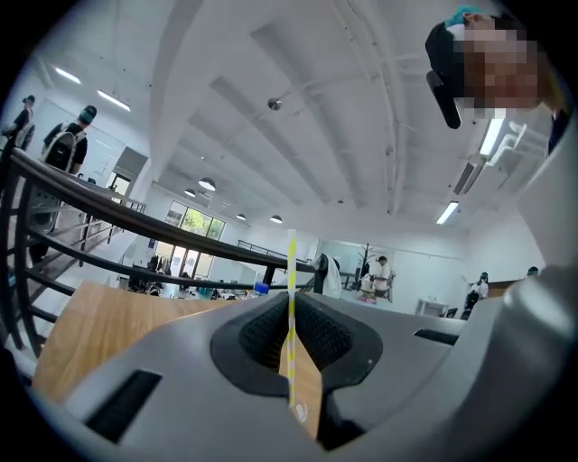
pixel [402, 300] depth value	3.25 m.
range to pixel [188, 124]	2.82 m.
distance from camera to pixel [314, 106]	2.08 m.
